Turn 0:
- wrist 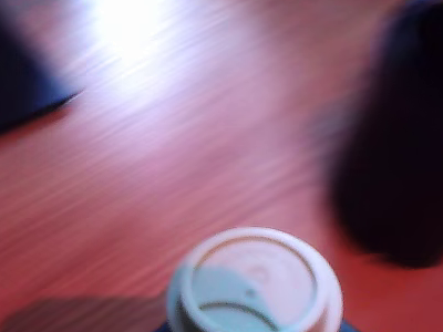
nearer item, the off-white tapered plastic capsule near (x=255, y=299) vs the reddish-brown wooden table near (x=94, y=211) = The off-white tapered plastic capsule
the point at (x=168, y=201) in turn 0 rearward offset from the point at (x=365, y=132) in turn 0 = 4.7 cm
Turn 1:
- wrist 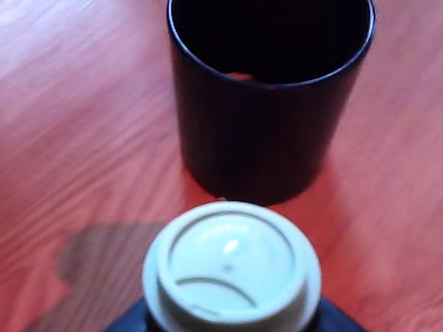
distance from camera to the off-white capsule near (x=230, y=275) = 9.6 cm
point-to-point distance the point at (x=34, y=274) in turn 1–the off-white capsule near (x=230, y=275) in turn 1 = 17.6 cm
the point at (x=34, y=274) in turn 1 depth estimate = 24.2 cm
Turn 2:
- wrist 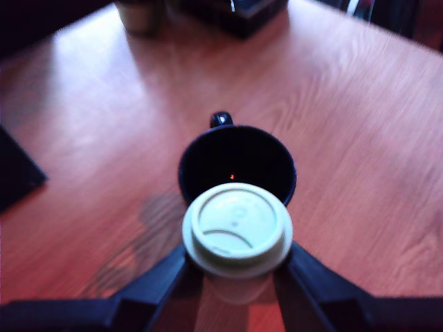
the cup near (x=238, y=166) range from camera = 27.9 cm
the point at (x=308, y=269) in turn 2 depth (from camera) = 9.3 cm
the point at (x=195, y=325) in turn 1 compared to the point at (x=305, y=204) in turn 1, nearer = The point at (x=195, y=325) in turn 1
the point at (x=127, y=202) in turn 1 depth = 26.4 cm
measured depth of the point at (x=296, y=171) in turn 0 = 28.2 cm
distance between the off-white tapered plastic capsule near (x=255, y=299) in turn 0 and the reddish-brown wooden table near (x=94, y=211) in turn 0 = 17.3 cm
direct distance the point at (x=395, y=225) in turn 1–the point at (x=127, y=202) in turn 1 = 13.8 cm
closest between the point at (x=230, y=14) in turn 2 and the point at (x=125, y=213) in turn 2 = The point at (x=125, y=213) in turn 2
